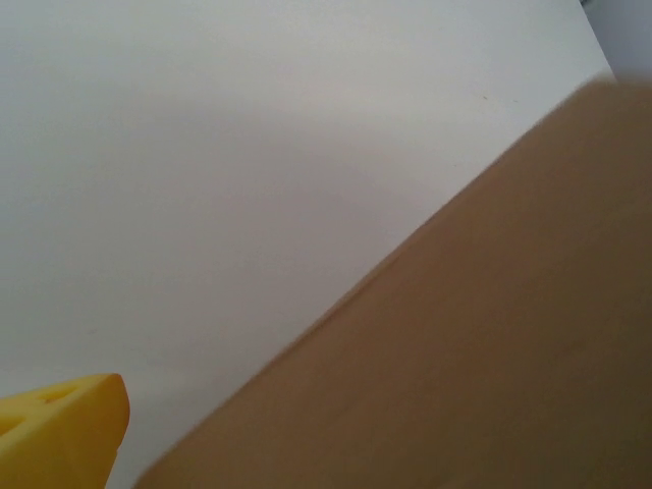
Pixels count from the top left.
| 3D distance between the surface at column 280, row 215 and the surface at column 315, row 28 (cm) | 16.5 |
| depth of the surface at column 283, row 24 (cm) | 29.3 |
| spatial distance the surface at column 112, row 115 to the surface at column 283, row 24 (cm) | 14.9 |
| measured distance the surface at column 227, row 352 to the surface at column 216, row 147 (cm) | 11.8 |
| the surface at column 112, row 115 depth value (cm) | 21.3 |
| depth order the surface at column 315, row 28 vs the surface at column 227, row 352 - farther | surface at column 315, row 28 |
